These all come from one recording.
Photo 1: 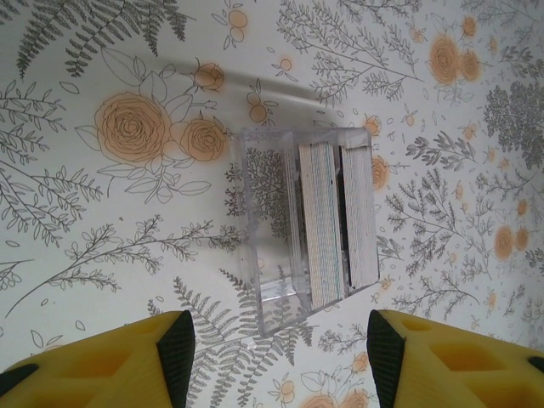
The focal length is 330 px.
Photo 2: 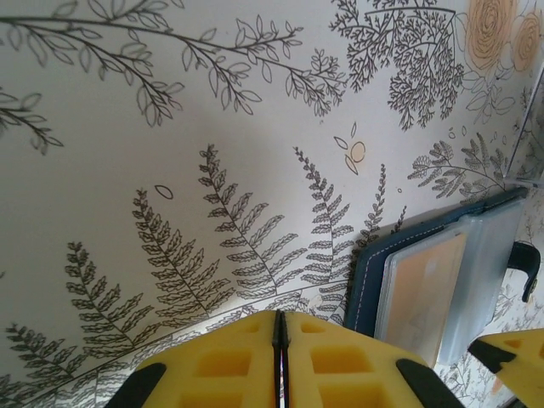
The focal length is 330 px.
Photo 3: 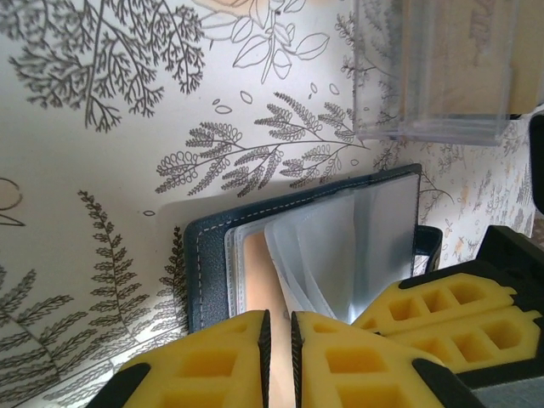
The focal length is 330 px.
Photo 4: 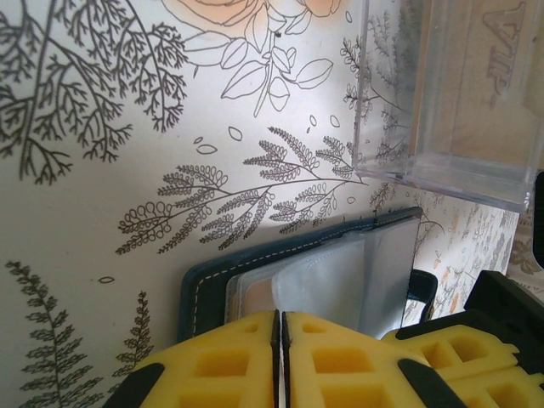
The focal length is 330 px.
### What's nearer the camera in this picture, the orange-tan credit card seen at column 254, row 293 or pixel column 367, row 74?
The orange-tan credit card seen at column 254, row 293

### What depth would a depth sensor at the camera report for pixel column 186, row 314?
0.088 meters

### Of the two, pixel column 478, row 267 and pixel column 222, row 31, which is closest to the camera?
Pixel column 222, row 31

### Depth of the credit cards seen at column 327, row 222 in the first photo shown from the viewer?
0.173 meters

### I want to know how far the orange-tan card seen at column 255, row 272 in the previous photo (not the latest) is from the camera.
0.123 meters

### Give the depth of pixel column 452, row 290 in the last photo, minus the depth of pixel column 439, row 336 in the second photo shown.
0.130 meters

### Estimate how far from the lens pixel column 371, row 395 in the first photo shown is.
0.289 meters

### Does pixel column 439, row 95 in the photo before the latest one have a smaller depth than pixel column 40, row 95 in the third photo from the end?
No

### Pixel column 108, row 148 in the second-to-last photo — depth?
0.084 meters

